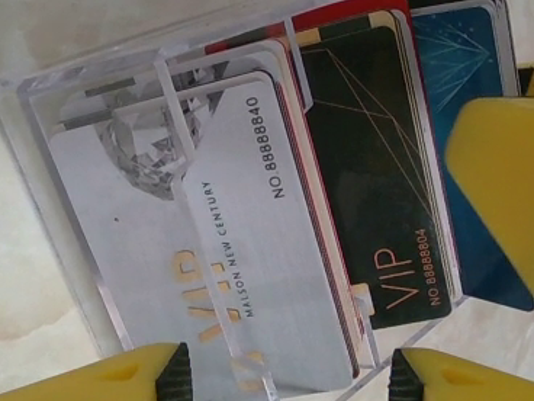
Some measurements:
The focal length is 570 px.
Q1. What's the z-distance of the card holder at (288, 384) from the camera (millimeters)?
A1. 152 mm

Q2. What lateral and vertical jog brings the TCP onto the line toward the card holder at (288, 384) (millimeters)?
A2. 1 mm to the left and 47 mm down

